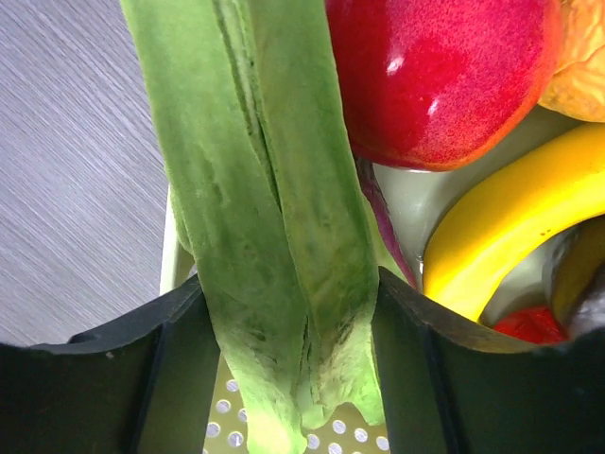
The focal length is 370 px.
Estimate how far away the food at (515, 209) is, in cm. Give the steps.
Actual span ≈ 3.3 cm
Opposite edges: (487, 177), (542, 241)
Span in the image = sqrt((542 - 487)^2 + (241 - 177)^2) = 84 px
Depth = focal length * actual span / span in the image = 370 * 3.3 / 84 = 14.5 cm
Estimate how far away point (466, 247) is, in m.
0.152
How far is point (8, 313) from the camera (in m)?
0.305
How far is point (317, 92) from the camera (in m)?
0.088
